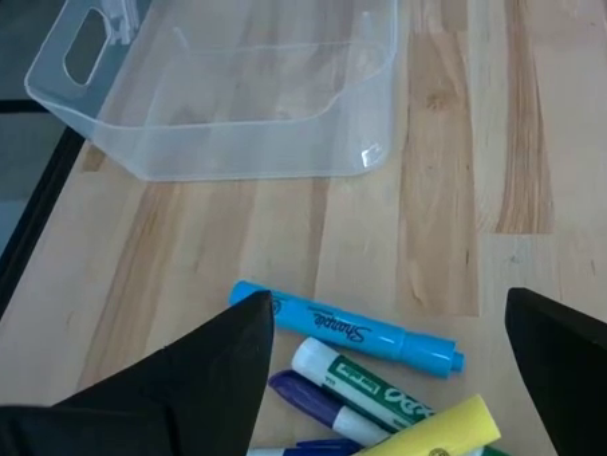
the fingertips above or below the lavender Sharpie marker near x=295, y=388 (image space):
above
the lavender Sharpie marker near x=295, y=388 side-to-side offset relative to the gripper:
left 0.04 metres
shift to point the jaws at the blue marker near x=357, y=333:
left 0.01 metres, then down 0.06 metres
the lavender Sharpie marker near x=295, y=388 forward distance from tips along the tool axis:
0.07 metres
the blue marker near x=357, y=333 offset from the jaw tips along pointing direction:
0.08 metres
